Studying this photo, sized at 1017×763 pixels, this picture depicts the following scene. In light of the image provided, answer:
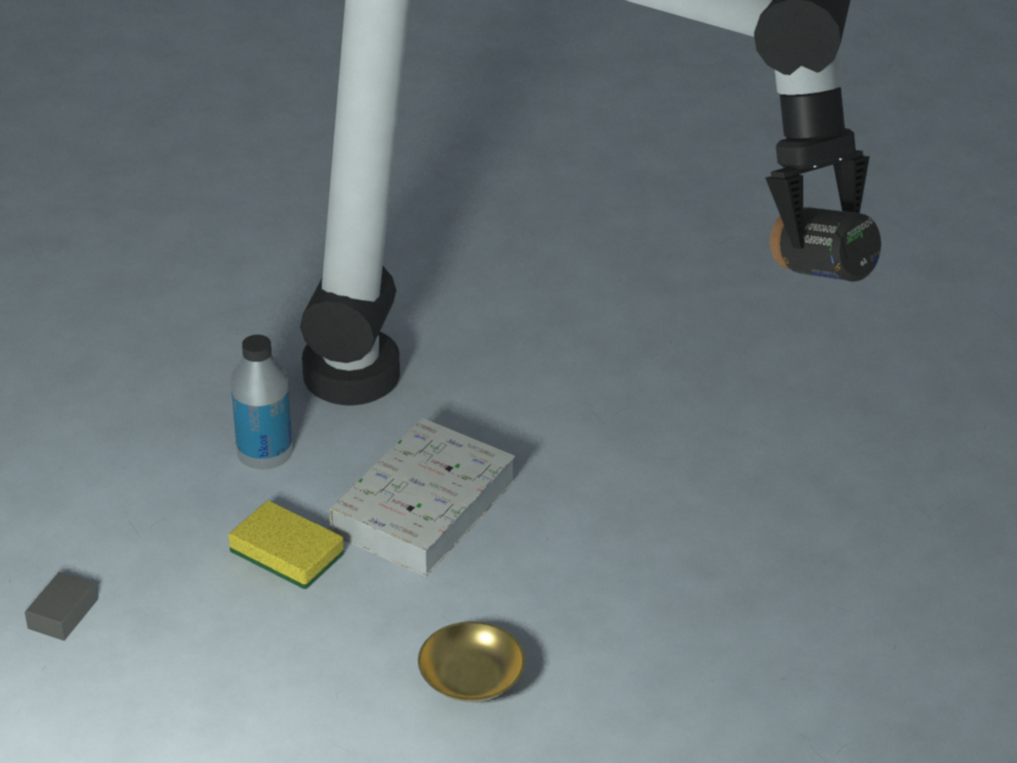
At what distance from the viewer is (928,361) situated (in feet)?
7.707

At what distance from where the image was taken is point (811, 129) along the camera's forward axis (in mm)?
1994

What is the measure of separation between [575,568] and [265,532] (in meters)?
0.314

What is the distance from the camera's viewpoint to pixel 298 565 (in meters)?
2.037

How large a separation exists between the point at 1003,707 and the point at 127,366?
102.5 cm

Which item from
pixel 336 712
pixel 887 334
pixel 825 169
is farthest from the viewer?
pixel 825 169

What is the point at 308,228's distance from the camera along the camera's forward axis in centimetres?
253.9

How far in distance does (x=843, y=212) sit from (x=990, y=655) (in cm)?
45.3

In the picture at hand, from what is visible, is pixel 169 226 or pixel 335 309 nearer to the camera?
pixel 335 309

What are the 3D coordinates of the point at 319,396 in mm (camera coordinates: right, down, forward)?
(-208, 16, 2273)

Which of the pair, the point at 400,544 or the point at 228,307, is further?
the point at 228,307

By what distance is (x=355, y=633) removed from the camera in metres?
2.001

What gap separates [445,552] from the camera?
2087 mm

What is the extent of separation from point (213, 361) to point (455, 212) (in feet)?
1.335

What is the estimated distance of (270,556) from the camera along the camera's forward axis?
204.9 centimetres

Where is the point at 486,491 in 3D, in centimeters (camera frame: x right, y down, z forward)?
(-2.2, 11.3, 212.6)

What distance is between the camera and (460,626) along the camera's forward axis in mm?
1980
